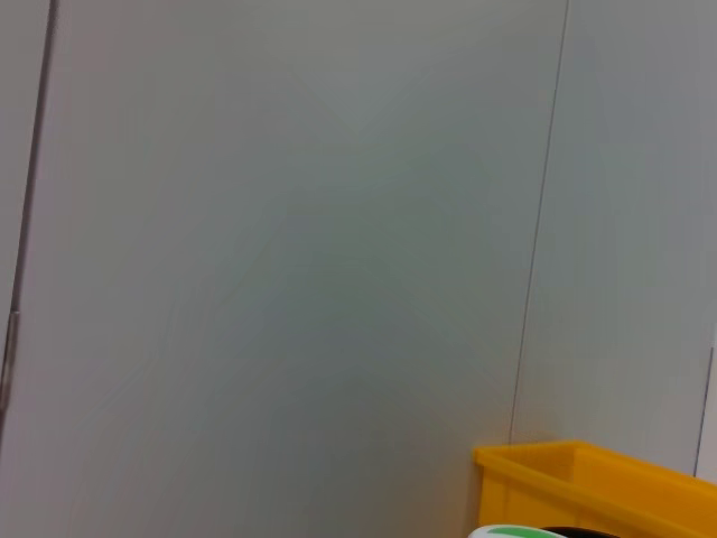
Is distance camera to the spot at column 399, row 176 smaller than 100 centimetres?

Yep

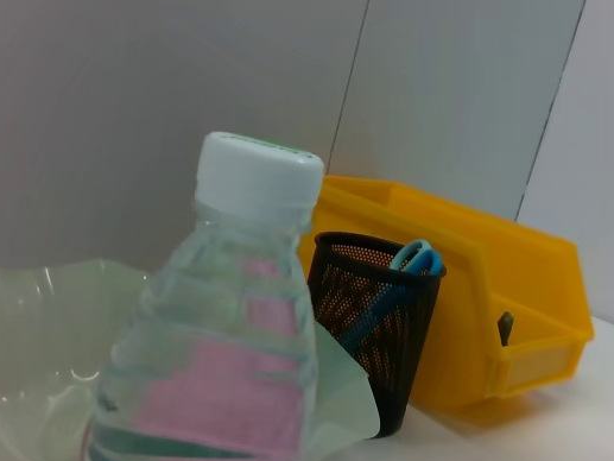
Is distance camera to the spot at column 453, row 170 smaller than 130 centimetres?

Yep

